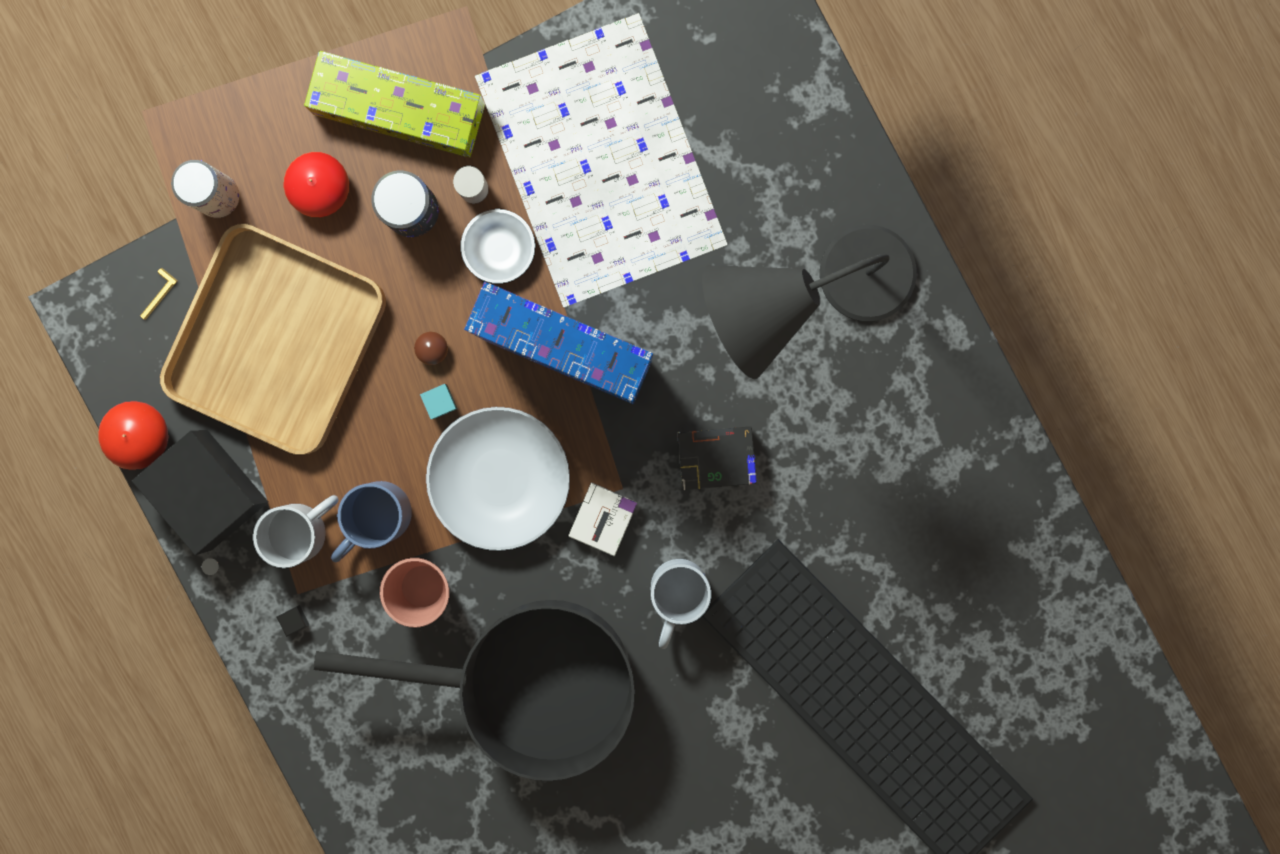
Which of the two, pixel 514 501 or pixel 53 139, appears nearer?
pixel 514 501

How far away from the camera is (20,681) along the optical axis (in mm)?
3102

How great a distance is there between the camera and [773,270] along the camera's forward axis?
6.731 ft

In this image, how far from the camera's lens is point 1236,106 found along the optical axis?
3101 millimetres

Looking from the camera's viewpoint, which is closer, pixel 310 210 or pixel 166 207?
pixel 310 210

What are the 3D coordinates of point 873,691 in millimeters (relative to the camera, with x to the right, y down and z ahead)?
(278, 315, 2448)

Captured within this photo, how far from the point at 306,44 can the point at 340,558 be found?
3.351ft

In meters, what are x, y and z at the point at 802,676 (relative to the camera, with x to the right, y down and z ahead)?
(0.193, 0.297, 2.445)

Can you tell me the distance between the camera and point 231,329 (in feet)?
8.064

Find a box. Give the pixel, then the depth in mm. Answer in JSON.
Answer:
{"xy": [603, 519], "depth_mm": 2430}

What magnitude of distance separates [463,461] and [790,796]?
561mm

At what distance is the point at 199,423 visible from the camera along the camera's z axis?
2.461 m

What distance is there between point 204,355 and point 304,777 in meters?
0.519

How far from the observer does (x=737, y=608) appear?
244.4 cm

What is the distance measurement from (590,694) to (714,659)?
15.4 cm

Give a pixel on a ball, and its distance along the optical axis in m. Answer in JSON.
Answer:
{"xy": [431, 348], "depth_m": 2.421}

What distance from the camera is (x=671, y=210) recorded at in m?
2.461

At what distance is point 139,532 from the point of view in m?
3.102

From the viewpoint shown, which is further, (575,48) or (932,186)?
(932,186)
